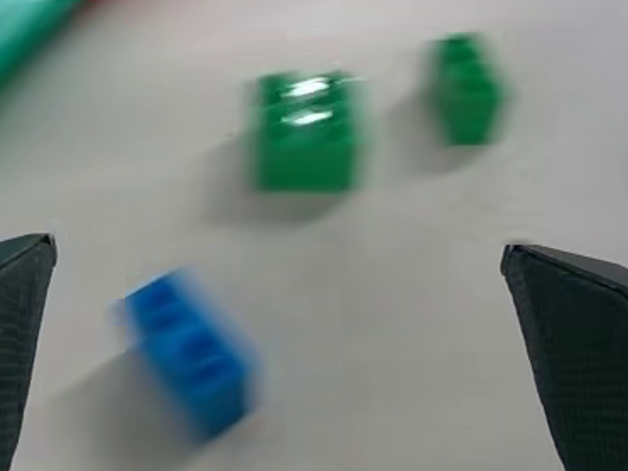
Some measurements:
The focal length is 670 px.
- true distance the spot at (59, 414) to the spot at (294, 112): 106 millimetres.
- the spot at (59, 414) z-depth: 149 millimetres.
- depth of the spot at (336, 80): 204 millimetres.
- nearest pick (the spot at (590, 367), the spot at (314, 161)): The spot at (590, 367).
